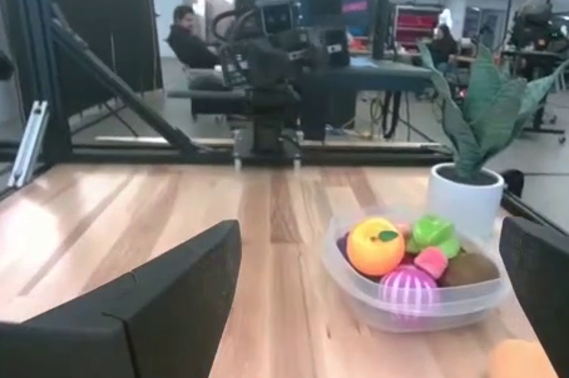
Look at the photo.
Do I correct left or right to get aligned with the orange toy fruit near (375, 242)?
right
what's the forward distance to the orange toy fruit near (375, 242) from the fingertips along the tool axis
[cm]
21.3
